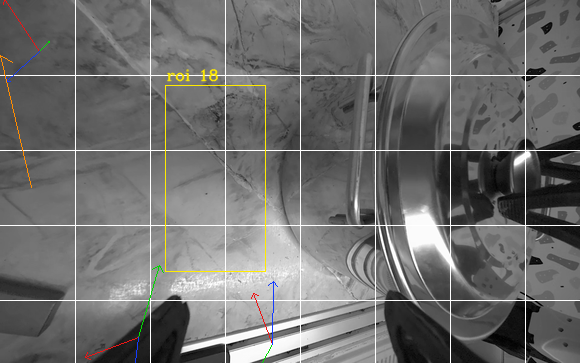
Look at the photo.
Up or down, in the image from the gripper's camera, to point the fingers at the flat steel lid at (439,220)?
Up
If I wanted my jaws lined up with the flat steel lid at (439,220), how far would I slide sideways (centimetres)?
10.0 cm right
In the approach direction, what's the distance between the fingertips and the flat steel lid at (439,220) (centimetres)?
4.8 cm
